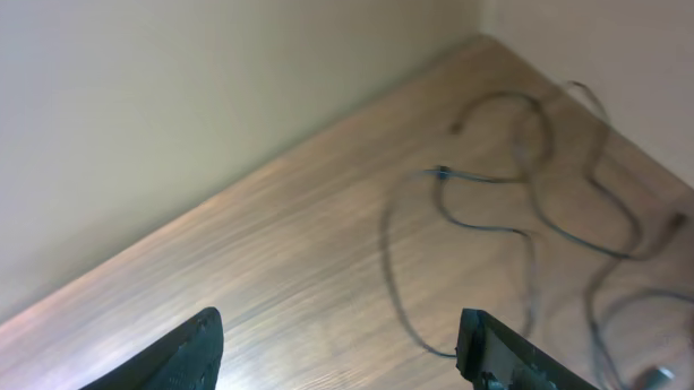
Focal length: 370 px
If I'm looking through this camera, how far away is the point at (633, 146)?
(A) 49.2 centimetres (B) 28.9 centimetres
A
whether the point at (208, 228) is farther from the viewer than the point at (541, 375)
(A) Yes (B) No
A
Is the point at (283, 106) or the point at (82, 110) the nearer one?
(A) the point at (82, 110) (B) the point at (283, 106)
A
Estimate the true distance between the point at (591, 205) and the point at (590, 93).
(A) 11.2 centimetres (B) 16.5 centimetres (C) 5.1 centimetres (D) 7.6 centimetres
B
